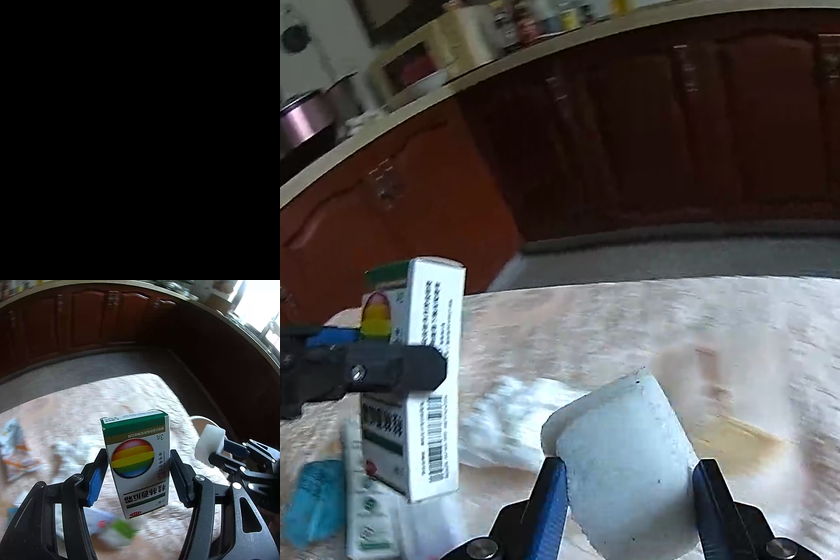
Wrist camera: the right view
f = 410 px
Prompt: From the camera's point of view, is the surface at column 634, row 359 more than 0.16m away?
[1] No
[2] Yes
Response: 2

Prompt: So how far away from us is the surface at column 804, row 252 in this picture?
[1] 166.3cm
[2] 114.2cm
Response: 2

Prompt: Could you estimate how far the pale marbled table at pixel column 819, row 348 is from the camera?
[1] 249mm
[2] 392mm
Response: 1

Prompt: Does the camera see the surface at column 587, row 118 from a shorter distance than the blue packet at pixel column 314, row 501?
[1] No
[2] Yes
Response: 1

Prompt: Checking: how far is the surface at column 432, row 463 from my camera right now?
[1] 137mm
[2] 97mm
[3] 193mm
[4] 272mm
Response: 1

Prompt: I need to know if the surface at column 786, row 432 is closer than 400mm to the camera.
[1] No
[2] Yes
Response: 2

